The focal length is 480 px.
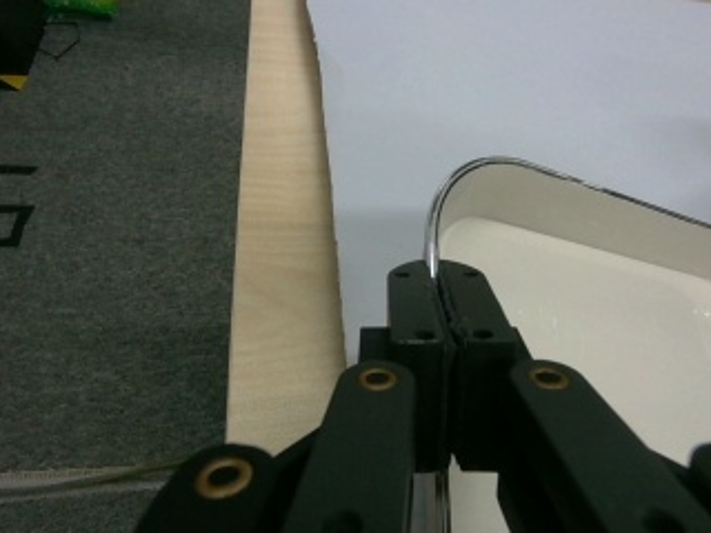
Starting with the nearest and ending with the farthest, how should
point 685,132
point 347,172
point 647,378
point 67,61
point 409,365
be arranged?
point 409,365, point 647,378, point 347,172, point 685,132, point 67,61

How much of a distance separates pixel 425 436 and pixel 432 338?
1.7cm

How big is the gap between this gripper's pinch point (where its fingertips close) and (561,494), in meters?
0.062

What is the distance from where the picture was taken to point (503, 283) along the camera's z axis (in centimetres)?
19.0

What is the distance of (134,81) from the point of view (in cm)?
116.7

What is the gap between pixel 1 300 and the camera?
838mm

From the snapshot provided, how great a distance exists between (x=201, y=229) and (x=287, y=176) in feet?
2.554

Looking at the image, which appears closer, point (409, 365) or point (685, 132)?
point (409, 365)

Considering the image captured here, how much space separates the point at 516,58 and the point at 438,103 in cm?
7.5

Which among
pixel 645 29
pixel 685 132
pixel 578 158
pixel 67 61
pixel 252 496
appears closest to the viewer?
pixel 252 496

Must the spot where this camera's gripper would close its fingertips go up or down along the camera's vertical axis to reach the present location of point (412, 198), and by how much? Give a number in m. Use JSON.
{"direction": "up", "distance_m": 0.038}

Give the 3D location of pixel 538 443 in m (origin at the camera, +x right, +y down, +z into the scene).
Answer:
(0.023, 0.023, 0.060)

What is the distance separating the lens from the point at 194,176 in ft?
3.404

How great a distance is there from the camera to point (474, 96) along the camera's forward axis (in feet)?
0.865

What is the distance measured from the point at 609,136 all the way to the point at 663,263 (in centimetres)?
9.0

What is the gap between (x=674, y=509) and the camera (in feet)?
0.150

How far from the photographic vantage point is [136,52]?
1226 millimetres

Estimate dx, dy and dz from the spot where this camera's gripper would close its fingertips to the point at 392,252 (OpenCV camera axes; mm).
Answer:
(-3, -14, 88)

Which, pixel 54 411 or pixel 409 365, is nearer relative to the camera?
pixel 409 365

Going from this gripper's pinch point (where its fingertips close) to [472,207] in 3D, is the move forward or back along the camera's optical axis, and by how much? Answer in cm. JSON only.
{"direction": "forward", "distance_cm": 8.1}

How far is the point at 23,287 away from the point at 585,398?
988mm

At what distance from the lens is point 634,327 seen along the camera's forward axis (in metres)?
0.191

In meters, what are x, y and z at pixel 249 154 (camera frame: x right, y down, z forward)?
(-0.052, -0.056, 0.243)

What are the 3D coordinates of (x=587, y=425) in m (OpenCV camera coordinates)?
(0.029, 0.020, 0.059)

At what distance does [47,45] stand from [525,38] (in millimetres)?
1273

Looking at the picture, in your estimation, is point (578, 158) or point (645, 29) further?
point (645, 29)

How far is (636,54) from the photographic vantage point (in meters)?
0.313
